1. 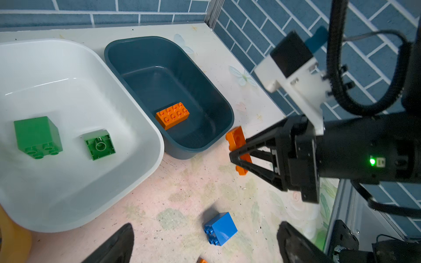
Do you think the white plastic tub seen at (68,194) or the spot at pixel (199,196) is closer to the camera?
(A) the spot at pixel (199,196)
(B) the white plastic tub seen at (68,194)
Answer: (B) the white plastic tub seen at (68,194)
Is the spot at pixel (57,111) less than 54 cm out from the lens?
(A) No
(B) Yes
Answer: (B) Yes
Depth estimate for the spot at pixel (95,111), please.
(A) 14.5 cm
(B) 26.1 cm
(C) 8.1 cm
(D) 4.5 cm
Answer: (B) 26.1 cm
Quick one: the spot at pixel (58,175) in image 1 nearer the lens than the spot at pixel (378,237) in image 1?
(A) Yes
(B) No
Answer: (A) Yes
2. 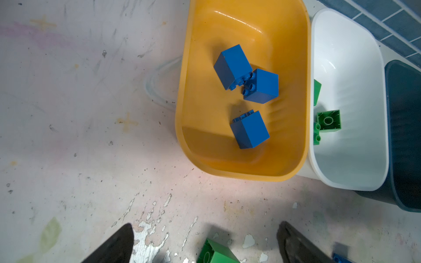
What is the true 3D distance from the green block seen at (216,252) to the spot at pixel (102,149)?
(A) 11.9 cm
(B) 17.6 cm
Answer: (B) 17.6 cm
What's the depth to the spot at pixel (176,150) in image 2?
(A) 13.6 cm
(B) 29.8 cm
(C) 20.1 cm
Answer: (C) 20.1 cm
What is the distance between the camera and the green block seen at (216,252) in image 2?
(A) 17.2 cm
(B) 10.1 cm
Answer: (A) 17.2 cm
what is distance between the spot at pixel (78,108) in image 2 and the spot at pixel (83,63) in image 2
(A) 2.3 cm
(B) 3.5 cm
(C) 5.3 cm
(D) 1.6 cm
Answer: (C) 5.3 cm
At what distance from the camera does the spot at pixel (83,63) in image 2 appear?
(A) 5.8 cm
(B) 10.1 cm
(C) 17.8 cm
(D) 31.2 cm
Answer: (C) 17.8 cm
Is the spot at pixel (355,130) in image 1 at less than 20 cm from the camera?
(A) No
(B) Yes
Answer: (B) Yes
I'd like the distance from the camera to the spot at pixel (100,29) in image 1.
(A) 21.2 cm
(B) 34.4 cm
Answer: (B) 34.4 cm
